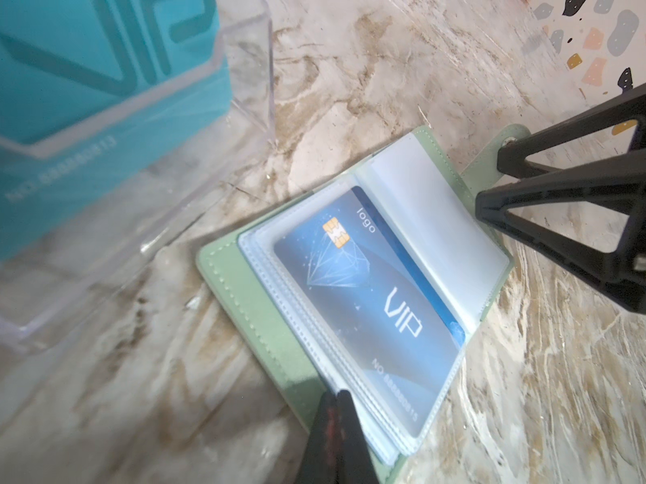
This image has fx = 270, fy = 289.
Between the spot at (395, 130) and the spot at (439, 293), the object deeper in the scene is the spot at (395, 130).
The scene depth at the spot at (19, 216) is 69 mm.
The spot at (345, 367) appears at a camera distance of 96 mm.
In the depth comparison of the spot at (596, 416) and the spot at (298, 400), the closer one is the spot at (298, 400).
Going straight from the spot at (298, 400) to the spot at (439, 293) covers 79 mm.
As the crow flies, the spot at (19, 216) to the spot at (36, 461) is 55 mm.
